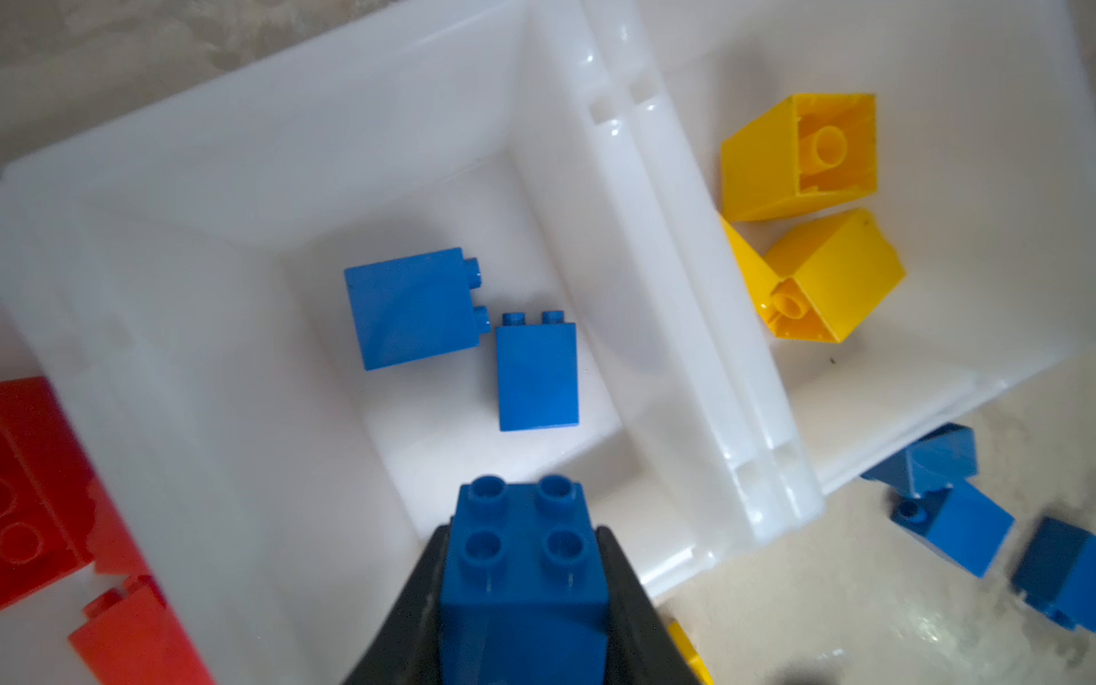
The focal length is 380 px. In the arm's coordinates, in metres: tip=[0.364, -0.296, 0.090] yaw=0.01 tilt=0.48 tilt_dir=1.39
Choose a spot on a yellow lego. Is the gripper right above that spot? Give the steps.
Yellow lego: at (797, 162)
Going straight down, the gripper lands at: (527, 554)
Offset right in the image ≈ 0.096 m
Offset up in the image ≈ 0.105 m
Image right, in the arm's axes = (cos(yaw), sin(yaw)) = (cos(0.01), sin(0.01)) = (1.000, 0.010)
Image up, in the arm's axes = (-sin(yaw), cos(yaw)) = (-0.010, 1.000)
Move = offset right · image right + offset up · image up = 0.096 · (1.000, 0.010) + 0.105 · (-0.010, 1.000) = (0.095, 0.106) m
Target = tip + move = (0.364, -0.296) + (0.095, 0.106) = (0.459, -0.190) m
Distance to move = √(0.095² + 0.106²) = 0.142 m
Lined up (within 0.02 m)? 0.142 ≥ 0.02, so no
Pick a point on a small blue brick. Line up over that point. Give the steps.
Small blue brick: at (957, 519)
Going straight down, the gripper lands at: (527, 554)
Offset right in the image ≈ 0.206 m
Offset up in the image ≈ -0.030 m (measured parallel to the ground, though from here the point appears above the landing spot)
Image right, in the arm's axes = (cos(yaw), sin(yaw)) = (cos(0.01), sin(0.01)) = (1.000, 0.010)
Image up, in the arm's axes = (-sin(yaw), cos(yaw)) = (-0.010, 1.000)
Move = offset right · image right + offset up · image up = 0.206 · (1.000, 0.010) + (-0.030) · (-0.010, 1.000) = (0.206, -0.028) m
Target = tip + move = (0.364, -0.296) + (0.206, -0.028) = (0.570, -0.324) m
Distance to move = √(0.206² + (-0.028)²) = 0.208 m
Lined up before the move (within 0.02 m)? 0.208 ≥ 0.02, so no
